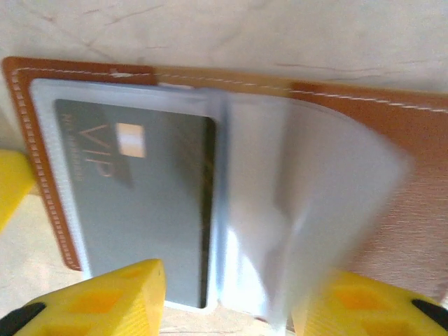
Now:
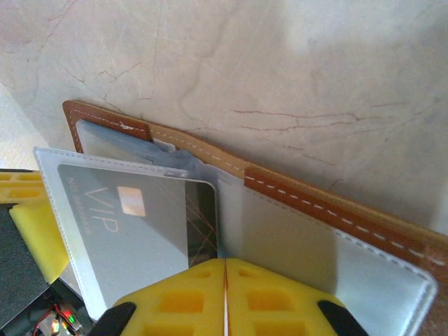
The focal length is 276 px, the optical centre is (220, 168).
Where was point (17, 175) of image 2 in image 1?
out of view
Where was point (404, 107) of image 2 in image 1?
[425, 61]
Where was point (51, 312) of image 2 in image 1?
out of view
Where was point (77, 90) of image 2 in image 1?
[34, 32]
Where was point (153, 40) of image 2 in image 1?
out of view
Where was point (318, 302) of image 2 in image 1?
on the gripper
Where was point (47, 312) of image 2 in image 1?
out of view
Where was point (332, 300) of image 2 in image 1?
on the gripper
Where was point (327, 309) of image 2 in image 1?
on the gripper
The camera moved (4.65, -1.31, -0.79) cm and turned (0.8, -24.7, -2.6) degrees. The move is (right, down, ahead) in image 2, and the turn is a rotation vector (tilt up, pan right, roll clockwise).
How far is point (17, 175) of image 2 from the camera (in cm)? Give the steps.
In image 1: out of view, so can't triangulate
Estimated depth ≈ 13.1 cm
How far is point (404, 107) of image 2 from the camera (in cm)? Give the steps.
In image 1: (425, 61)
Lens distortion: small
Without the rotation = (425, 61) rotated by (-0.8, 24.7, 2.6) degrees = (731, 14)
Parallax in x = 731 − 404 = 327 px
Pixels from centre = 731 − 220 = 511 px
Depth = (focal length × move right − pixels from centre × move ahead) ÷ parallax = (276 × 4.65 − 511 × (-0.79)) ÷ 327 = (1283.4 − (-403.69)) ÷ 327 = 1687.09 ÷ 327 = 5.2 cm
